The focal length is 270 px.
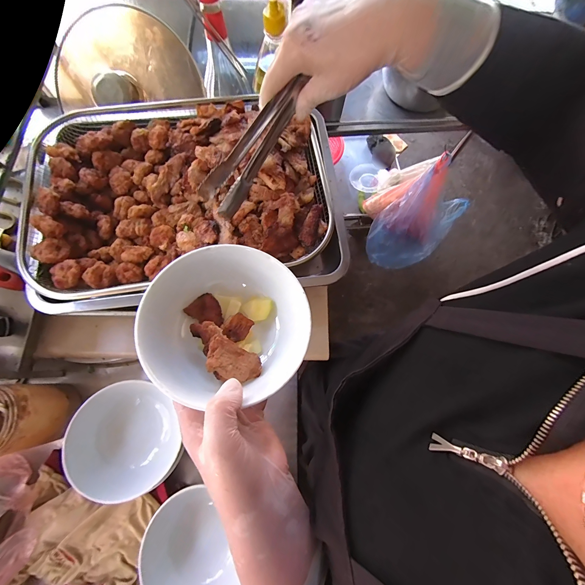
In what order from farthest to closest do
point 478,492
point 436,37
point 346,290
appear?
point 346,290 > point 436,37 > point 478,492

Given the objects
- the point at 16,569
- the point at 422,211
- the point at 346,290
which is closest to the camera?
the point at 16,569

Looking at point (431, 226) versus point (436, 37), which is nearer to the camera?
point (436, 37)

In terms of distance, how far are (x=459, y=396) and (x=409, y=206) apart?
0.873 m

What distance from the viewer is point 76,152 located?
37.0 centimetres

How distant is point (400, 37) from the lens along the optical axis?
8.35 inches

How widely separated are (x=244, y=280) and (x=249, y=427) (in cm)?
14.3

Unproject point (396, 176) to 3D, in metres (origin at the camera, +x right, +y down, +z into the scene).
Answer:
(0.384, -0.431, 1.004)

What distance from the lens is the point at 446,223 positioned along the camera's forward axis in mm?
1012

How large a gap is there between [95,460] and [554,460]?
19.01 inches

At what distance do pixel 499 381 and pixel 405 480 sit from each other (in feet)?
0.283

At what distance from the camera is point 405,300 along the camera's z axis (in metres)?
1.395

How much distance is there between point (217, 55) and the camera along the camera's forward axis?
420 millimetres

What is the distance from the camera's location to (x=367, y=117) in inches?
31.26

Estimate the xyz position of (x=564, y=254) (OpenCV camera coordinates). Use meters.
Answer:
(0.179, -0.025, 0.178)

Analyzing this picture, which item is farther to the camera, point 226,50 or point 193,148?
point 226,50

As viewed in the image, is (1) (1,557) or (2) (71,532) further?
(2) (71,532)

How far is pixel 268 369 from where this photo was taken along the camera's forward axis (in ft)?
0.852

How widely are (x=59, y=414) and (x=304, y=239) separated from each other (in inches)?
17.41

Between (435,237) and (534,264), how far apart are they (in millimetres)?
963

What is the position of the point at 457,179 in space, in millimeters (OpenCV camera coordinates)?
(916, -626, 1504)

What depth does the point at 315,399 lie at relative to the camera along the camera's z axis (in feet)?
1.391

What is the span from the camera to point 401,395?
0.214 meters
